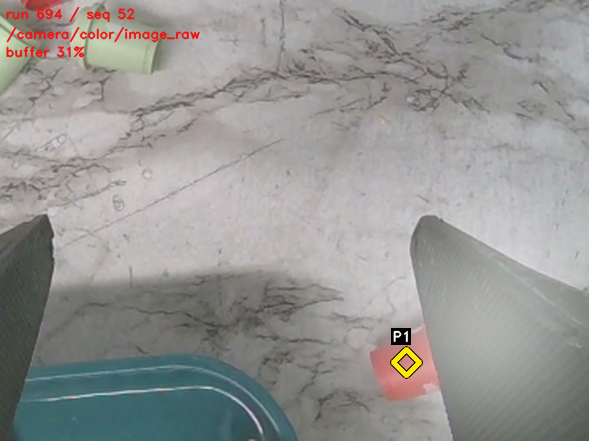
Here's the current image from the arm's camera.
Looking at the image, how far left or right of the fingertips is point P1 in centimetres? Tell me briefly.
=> Estimate: 7.9 centimeters right.
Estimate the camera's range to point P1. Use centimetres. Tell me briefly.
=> Looks like 27.7 centimeters.
